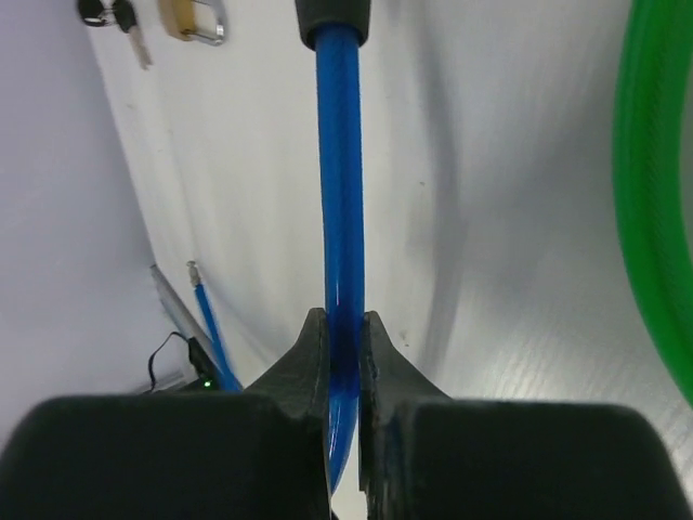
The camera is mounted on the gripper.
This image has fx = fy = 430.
For this photo, is the surface at (486, 275) or the surface at (152, 115) closer to the camera? Answer: That's the surface at (486, 275).
Of the surface at (496, 264) and the surface at (155, 283), is the latter farther from the camera? Answer: yes
Report the depth value at the surface at (655, 147). I need it in mm. Answer: 84 mm or so.
Range to the surface at (431, 221) (mm)? Answer: About 155 mm.
